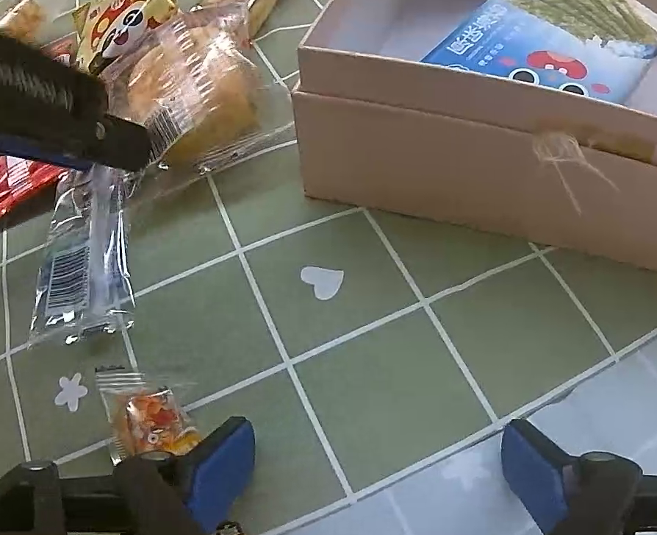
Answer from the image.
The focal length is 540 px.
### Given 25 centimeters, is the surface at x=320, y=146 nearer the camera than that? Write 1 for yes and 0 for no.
1

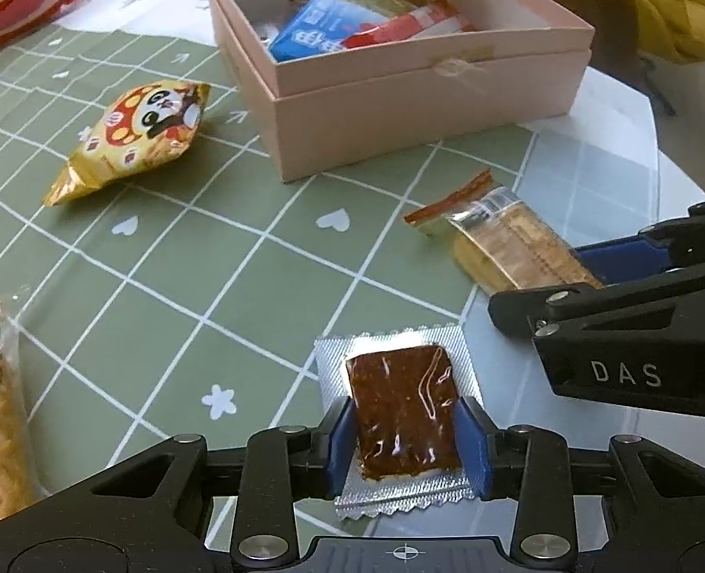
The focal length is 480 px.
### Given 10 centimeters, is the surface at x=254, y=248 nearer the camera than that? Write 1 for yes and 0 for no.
0

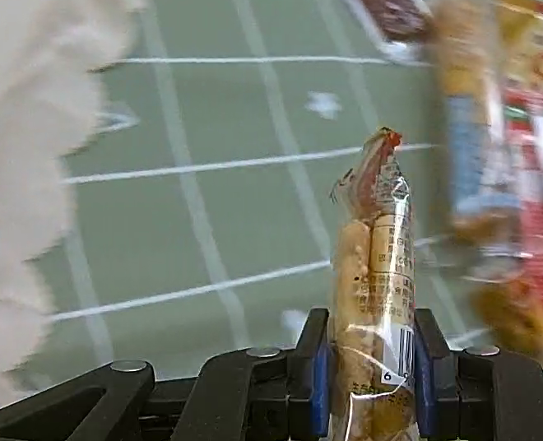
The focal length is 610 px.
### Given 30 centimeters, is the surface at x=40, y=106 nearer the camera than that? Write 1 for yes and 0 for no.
1

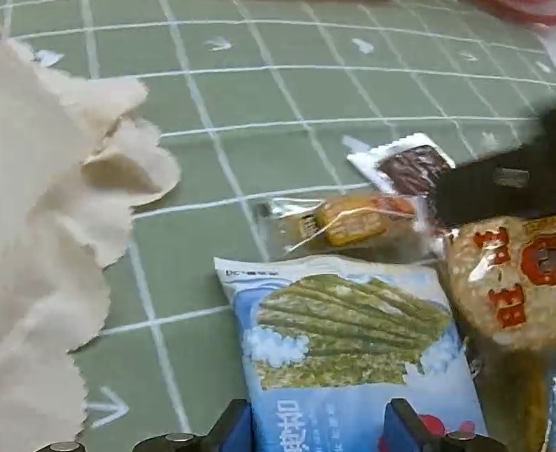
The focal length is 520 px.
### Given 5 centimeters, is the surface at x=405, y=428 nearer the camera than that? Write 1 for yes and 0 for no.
0

